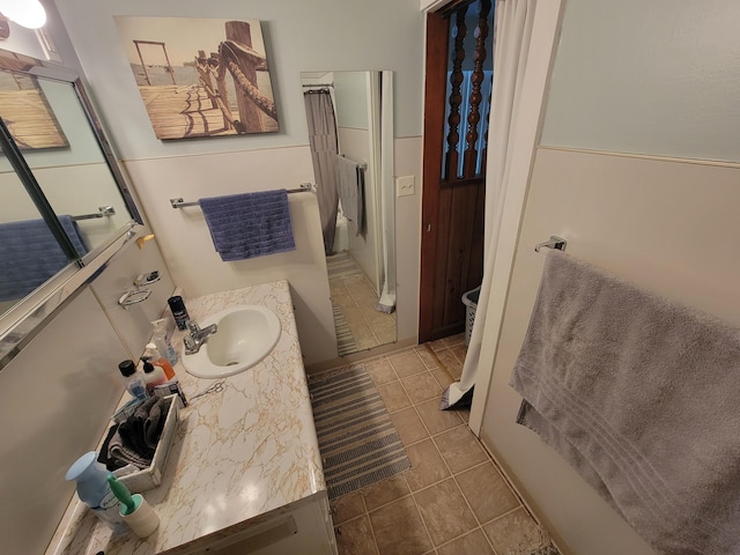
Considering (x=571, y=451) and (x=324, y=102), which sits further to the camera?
(x=324, y=102)

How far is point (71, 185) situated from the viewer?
0.92 m

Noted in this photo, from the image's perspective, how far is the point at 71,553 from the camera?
60 centimetres

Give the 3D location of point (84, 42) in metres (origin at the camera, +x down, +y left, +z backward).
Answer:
(-0.80, 0.97, -1.01)

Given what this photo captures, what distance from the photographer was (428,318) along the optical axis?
2.10 m

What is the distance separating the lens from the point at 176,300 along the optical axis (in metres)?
1.20

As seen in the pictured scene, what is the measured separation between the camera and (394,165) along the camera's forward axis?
154cm

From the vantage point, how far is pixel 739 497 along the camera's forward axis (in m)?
0.53

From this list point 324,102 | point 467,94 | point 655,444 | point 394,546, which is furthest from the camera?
point 324,102

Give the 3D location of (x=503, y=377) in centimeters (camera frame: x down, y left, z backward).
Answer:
(41, -55, -121)

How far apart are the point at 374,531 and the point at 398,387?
2.47 ft

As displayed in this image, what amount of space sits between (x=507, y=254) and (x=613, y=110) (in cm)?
50

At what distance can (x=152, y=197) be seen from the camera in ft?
4.15

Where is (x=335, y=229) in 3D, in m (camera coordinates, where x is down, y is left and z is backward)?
(-0.48, 0.34, -2.97)

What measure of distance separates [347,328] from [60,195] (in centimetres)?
173

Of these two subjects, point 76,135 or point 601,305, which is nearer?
point 601,305

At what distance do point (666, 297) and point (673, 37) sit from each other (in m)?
0.48

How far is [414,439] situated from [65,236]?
1641 millimetres

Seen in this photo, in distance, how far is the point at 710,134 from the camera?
20.1 inches

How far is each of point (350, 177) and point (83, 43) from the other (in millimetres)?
1551

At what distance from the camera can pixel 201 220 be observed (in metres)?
1.37

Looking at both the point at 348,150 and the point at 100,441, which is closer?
the point at 100,441

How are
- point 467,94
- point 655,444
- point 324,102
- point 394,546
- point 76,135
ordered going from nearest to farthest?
1. point 655,444
2. point 76,135
3. point 394,546
4. point 467,94
5. point 324,102
